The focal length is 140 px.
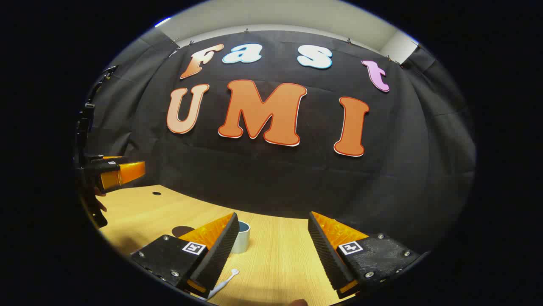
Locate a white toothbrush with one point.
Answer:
[224, 283]

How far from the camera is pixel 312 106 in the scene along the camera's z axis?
0.57m

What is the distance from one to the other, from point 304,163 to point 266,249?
0.44 metres

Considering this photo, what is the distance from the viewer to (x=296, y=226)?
0.59 metres

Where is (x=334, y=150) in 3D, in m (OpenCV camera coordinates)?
(0.287, -0.030, 0.585)

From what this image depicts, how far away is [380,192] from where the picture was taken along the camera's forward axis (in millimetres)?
592

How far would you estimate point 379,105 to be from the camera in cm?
55.4

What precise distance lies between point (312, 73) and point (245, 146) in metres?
0.54

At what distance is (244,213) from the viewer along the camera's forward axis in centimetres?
65.5

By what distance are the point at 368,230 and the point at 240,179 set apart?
940 millimetres

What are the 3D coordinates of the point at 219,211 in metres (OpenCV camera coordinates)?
(-0.282, 0.328, 0.623)

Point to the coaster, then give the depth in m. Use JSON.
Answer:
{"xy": [182, 230], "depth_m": 0.358}

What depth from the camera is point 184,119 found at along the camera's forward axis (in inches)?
23.67

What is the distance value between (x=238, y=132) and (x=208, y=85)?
35.5 centimetres

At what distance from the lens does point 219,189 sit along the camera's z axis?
25.67 inches

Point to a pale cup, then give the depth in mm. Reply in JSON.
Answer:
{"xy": [243, 238], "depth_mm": 332}

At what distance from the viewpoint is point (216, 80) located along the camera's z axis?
1.872 feet
